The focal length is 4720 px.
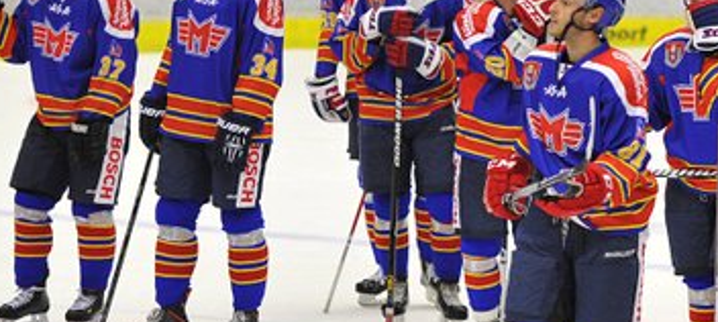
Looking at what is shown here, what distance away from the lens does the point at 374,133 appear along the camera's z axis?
1725 cm

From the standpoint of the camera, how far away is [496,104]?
1599 cm

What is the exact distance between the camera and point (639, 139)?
12.2 meters

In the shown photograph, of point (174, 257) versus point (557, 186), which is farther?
point (174, 257)

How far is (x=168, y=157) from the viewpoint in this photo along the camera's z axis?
16.2 metres

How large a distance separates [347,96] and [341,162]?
702cm

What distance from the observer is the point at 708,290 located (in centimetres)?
1445

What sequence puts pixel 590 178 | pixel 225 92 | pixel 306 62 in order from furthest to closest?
pixel 306 62 → pixel 225 92 → pixel 590 178

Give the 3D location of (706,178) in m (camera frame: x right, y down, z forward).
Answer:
(1.03, 0.05, 14.05)

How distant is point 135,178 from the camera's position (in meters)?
23.9

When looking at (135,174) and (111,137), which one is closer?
(111,137)

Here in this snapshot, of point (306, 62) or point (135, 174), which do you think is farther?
point (306, 62)

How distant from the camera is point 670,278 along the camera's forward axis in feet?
61.9

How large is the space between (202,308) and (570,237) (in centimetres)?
540

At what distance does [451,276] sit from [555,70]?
4914 mm

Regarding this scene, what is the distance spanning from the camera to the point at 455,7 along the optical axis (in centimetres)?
1682

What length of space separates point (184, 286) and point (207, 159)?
1.47 ft

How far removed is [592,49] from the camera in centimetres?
1224

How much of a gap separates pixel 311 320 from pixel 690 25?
3744 millimetres

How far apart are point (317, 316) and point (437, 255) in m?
0.55

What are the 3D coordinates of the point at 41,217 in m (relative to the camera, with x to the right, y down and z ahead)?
(-1.13, 0.20, 16.86)

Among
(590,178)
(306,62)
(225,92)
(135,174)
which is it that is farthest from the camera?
(306,62)

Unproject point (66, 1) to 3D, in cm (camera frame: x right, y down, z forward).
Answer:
(-103, -56, 1658)
